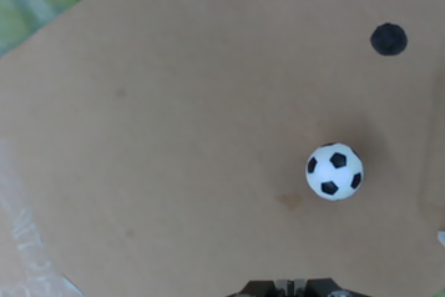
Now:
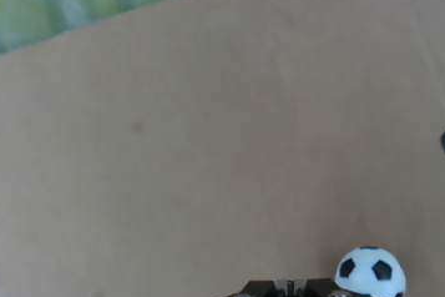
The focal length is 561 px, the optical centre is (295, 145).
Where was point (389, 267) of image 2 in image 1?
[344, 156]
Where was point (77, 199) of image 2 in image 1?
[91, 162]
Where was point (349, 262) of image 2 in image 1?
[313, 160]
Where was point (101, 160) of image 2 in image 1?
[100, 127]
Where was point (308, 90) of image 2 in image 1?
[251, 27]
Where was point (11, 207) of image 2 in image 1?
[42, 181]
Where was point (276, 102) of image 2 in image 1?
[227, 44]
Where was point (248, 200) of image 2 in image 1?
[225, 130]
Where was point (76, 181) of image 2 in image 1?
[85, 148]
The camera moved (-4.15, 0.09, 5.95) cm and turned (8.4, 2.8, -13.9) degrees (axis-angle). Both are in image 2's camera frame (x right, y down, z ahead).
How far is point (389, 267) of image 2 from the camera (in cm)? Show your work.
Same point in image 1: (344, 156)
Lens distortion: small
Without the rotation = (344, 156) rotated by (-8.4, -2.8, 13.9) degrees = (303, 247)
Disparity in x = 303 - 389 = -86 px
Pixels from centre = 303 - 295 = 8 px
Depth = (focal length * move right - pixels from centre * move ahead) / disparity = (561 * (-4.15) - 8 * 5.95) / (-86) = (-2328.15 - 47.6) / (-86) = -2375.75 / (-86) = 27.6 cm
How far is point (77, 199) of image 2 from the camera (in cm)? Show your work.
Same point in image 1: (91, 162)
Lens distortion: small
Without the rotation = (91, 162) rotated by (-8.4, -2.8, 13.9) degrees = (49, 191)
Disparity in x = 49 - 77 = -28 px
Pixels from centre = 49 - 295 = -246 px
Depth = (focal length * move right - pixels from centre * move ahead) / disparity = (561 * (-4.15) - (-246) * 5.95) / (-28) = (-2328.15 - (-1463.7)) / (-28) = -864.45 / (-28) = 30.9 cm
